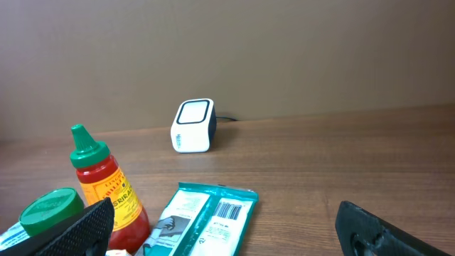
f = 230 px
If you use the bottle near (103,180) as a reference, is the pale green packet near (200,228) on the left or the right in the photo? right
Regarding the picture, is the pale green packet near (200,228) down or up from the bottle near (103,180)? down
